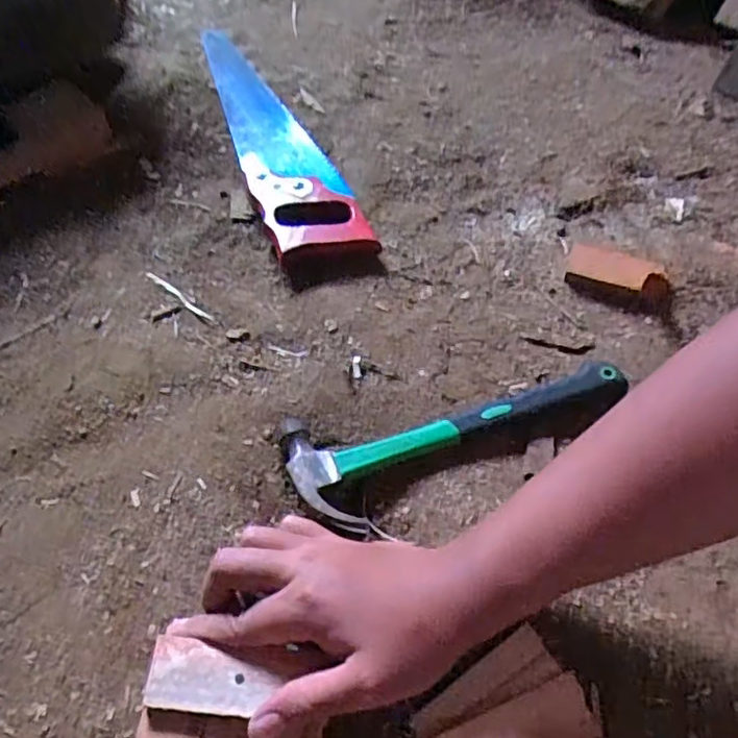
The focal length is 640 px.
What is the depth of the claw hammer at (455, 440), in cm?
46.7
